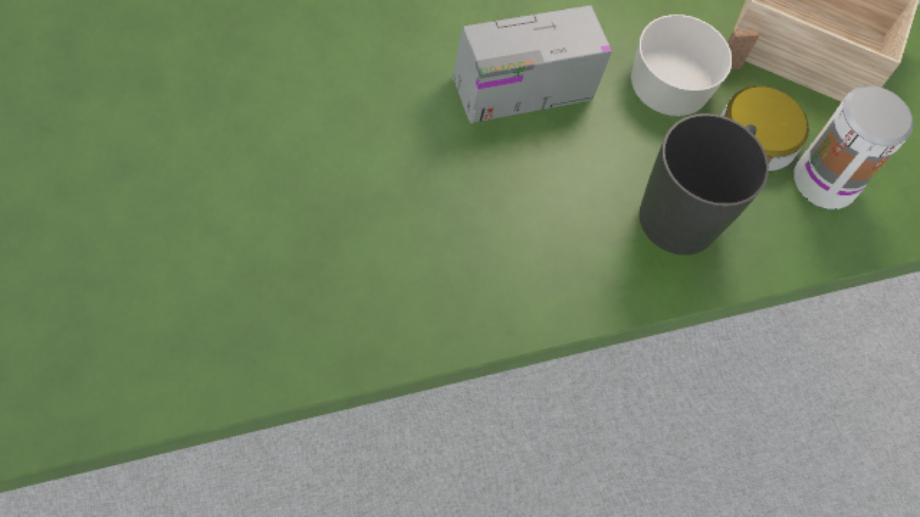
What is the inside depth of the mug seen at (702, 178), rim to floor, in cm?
Approx. 10.6 centimeters.

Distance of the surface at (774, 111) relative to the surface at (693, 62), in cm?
Approx. 10.5 centimeters.

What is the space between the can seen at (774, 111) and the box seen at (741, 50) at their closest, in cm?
Approx. 4.4 centimeters.

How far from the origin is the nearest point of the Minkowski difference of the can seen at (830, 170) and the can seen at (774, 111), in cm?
Approx. 0.5 centimeters.

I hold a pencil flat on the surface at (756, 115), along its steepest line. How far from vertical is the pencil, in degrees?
Approx. 90°.

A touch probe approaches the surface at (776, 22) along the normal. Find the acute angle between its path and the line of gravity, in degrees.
Approx. 89°.

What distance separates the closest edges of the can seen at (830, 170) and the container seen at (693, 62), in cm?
Approx. 10.5 centimeters.

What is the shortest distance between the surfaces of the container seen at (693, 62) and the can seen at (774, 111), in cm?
Approx. 1.7 centimeters.

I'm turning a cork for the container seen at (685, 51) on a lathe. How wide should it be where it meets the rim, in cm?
Approx. 9.2 centimeters.

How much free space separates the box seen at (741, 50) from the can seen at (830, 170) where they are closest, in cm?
Approx. 12.0 centimeters.

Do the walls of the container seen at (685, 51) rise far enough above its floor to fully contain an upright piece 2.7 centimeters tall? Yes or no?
Yes.

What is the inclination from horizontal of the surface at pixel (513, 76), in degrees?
Approx. 90°.

